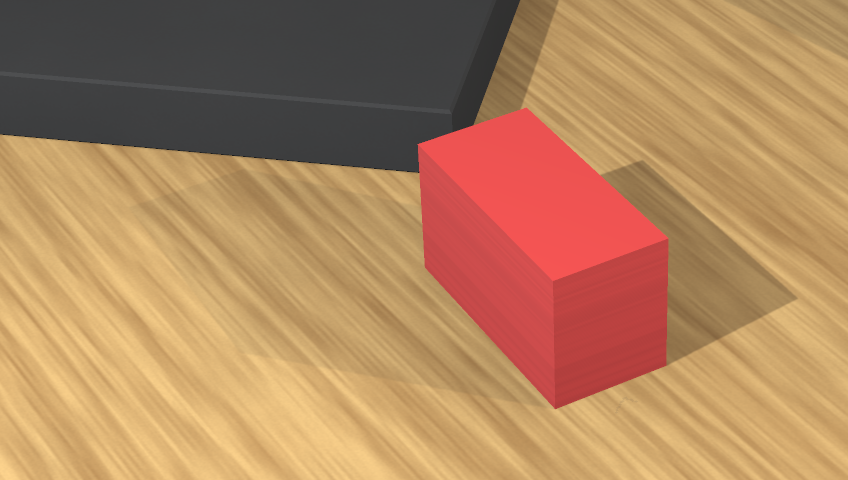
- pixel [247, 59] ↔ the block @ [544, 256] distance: 137 millimeters
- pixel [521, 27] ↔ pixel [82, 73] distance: 129 millimeters
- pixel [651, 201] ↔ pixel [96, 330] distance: 145 millimeters
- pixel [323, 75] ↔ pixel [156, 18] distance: 57 millimeters
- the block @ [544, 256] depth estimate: 525 millimeters
